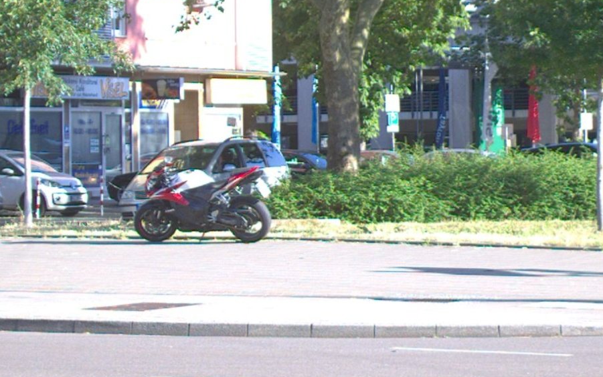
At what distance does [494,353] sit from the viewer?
16.2 metres

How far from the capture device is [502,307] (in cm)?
2046

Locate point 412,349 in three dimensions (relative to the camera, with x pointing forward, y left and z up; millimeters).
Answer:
(16669, -809, -1165)

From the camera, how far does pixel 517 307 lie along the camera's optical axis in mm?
20462

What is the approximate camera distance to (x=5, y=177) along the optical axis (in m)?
45.7

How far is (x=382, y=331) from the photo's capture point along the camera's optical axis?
1857cm

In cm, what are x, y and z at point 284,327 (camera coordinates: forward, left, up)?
(1873, 13, -112)

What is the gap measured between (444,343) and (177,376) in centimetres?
340

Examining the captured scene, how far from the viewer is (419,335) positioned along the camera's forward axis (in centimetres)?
1816

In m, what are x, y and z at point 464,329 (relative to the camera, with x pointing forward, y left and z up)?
(18.54, -1.32, -1.13)

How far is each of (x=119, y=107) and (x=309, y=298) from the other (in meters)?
41.1

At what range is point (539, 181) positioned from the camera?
42.5m

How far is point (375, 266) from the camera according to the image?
83.8 feet

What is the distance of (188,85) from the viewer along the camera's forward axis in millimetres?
63278

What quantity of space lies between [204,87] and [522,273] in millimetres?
43069

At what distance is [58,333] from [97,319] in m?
0.82
